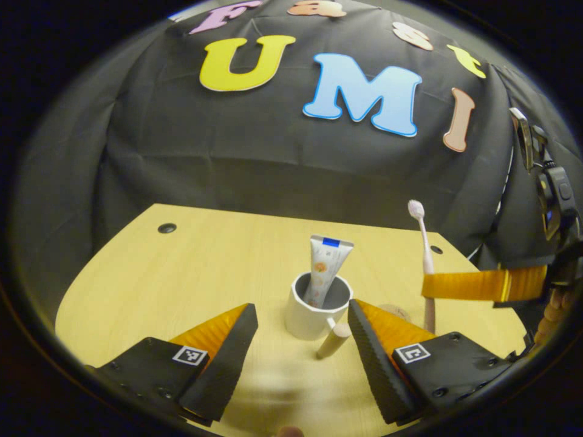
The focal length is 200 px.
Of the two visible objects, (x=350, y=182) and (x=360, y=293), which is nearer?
(x=360, y=293)

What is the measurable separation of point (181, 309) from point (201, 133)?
61.6 centimetres

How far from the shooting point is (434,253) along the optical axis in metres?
0.587

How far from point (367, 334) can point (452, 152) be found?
2.793 ft

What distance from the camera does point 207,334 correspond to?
0.295ft

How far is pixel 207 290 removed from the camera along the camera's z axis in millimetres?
339

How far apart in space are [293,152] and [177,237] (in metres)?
0.465

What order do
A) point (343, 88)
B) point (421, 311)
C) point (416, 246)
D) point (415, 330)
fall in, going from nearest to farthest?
point (415, 330) < point (421, 311) < point (343, 88) < point (416, 246)

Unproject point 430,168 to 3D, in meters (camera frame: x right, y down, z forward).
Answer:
(0.530, -0.227, 0.588)

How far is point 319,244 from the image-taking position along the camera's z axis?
22.6 centimetres

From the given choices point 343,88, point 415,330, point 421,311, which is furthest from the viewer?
point 343,88

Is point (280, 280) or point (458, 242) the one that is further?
point (458, 242)

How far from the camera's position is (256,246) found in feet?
1.678

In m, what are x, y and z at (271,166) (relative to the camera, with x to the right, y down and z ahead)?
(-0.067, -0.198, 0.629)

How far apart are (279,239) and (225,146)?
40.0cm

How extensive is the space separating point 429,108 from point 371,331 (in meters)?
0.809

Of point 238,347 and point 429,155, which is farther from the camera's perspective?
point 429,155

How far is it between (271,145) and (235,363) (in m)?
0.635

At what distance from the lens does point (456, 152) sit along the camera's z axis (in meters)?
0.538

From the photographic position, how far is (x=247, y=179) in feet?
2.139

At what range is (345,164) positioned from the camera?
24.29 inches

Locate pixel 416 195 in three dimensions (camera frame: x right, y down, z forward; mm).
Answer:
(488, -109, 643)

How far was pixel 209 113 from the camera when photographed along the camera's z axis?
542 mm
